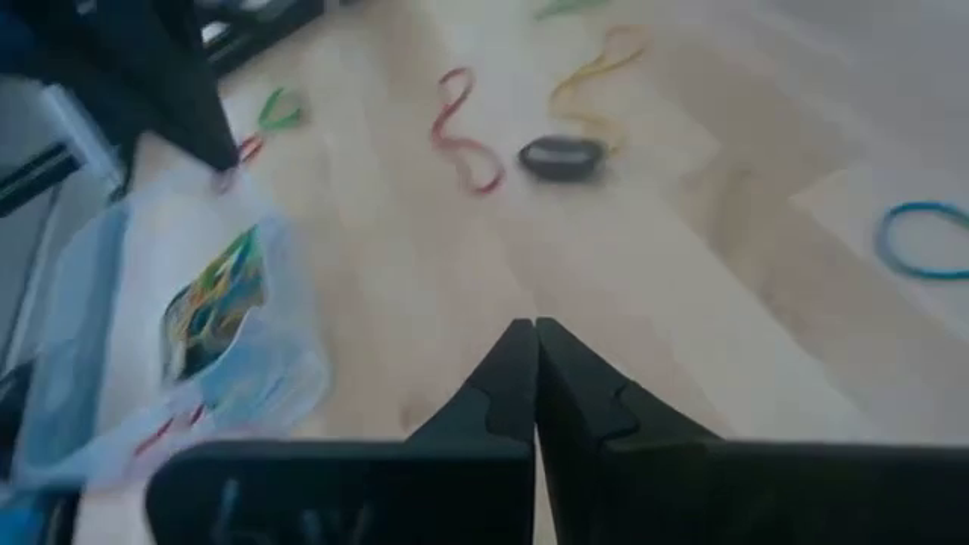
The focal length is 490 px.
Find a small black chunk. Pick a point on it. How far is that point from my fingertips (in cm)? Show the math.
Where the fingertips would meet: at (530, 355), depth ≈ 10.9 cm
Small black chunk: at (560, 158), depth ≈ 30.3 cm
Ahead = object depth − fingertip depth = 30.3 − 10.9 = 19.4 cm
Right of the fingertips ≈ 3.7 cm
Down from the fingertips ≈ -8.8 cm
Total distance = √(ahead² + right² + down²) = √(19.4² + 3.7² + (-8.8)²) = 21.6 cm
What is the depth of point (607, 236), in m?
0.279
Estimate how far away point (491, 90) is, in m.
0.393
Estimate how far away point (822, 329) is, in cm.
21.3
